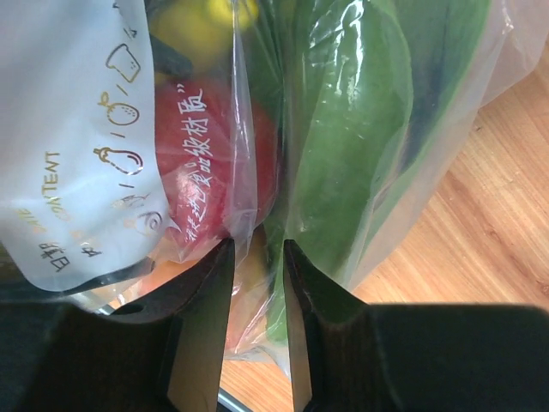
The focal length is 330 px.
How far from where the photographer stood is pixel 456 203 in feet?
0.617

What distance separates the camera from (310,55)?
0.144 metres

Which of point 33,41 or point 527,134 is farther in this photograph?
point 527,134

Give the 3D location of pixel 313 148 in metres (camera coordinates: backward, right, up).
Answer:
(-0.153, 0.019, 0.025)

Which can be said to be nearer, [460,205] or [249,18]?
[249,18]

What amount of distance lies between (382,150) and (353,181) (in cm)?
1.9

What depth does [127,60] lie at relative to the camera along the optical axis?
0.097 metres

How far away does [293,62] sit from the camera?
0.484 feet

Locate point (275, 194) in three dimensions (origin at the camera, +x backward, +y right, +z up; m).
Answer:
(-0.162, 0.002, 0.005)

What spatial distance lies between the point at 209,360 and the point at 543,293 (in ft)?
0.715

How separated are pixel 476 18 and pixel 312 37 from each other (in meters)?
0.071

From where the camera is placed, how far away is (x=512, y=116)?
0.536ft

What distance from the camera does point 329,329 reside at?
0.041m

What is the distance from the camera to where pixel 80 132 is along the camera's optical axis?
0.098 m

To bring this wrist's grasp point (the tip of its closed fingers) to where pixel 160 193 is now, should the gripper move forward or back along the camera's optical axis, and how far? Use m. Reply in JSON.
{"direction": "back", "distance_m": 0.029}

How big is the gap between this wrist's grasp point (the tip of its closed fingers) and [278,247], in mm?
21

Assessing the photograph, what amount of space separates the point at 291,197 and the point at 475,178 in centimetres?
10.3

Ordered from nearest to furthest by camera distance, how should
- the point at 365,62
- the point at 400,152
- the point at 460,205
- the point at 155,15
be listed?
the point at 155,15 < the point at 365,62 < the point at 400,152 < the point at 460,205

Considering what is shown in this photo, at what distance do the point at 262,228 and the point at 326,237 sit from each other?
0.033 m

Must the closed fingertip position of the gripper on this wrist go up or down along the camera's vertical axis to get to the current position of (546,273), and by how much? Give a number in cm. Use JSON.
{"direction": "down", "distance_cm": 2.2}

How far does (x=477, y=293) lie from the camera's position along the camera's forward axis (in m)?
0.213

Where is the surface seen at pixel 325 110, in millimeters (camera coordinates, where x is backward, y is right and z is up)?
(-148, 24, 42)

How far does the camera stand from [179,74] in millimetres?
121

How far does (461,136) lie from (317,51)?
3.47 inches

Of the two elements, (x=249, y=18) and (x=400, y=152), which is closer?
(x=249, y=18)

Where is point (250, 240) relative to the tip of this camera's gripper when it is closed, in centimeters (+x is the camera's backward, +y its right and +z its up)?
(-0.9, -0.4, 0.2)

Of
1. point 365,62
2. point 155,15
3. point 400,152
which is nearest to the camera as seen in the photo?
point 155,15
